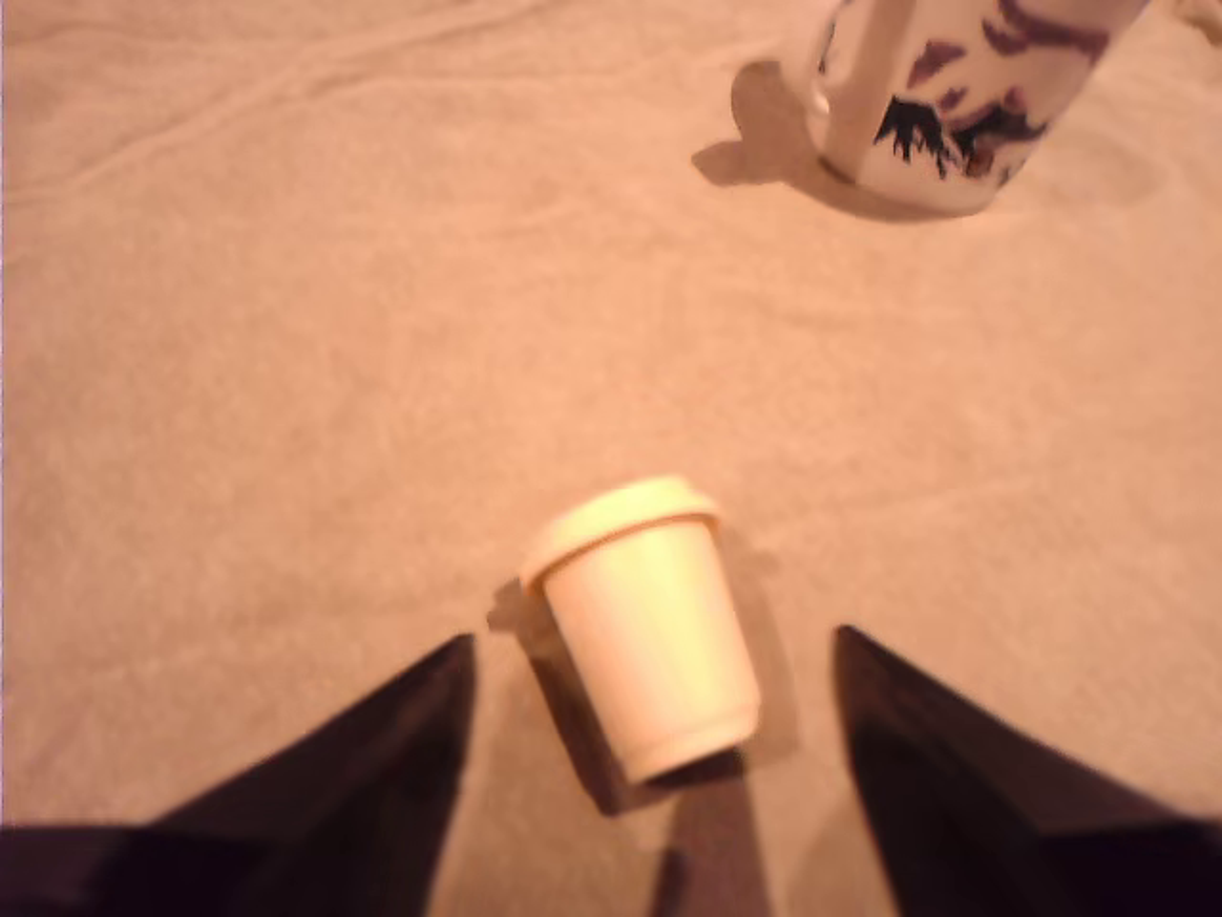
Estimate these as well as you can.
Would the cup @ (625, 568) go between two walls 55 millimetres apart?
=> Yes
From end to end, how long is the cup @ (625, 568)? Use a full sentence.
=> The estimated length of the cup @ (625, 568) is 42 millimetres.
